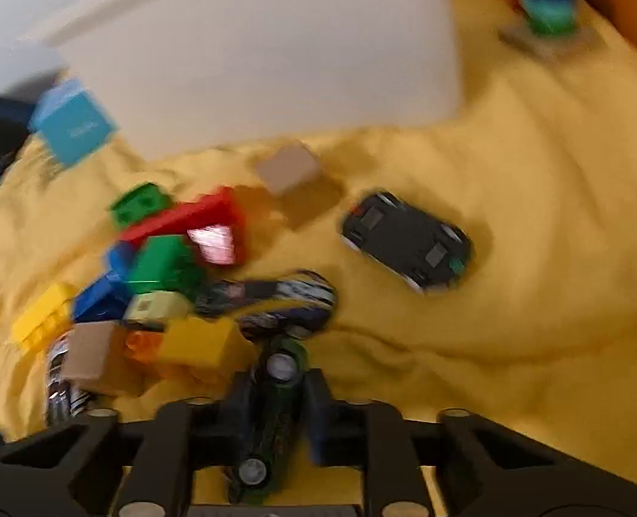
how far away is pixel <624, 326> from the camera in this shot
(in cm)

About 13.7 cm from the camera.

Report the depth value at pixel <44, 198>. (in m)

I'd estimate 0.352 m.

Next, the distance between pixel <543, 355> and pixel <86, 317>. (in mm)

Straight line: 210 mm.

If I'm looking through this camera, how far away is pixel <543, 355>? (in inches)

Maybe 5.7 in.

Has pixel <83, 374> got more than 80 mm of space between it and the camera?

yes

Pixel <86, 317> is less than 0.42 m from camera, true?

yes

